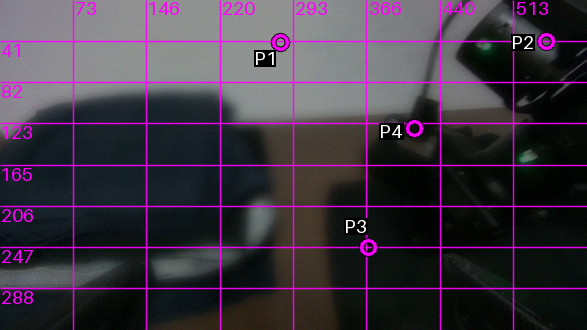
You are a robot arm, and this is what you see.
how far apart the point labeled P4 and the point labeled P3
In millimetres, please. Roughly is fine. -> about 131 millimetres
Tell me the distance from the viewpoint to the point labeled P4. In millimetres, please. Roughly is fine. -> about 272 millimetres
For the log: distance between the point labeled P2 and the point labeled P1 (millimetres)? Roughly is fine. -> about 414 millimetres
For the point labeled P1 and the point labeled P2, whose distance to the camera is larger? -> the point labeled P1
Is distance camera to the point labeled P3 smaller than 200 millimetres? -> no
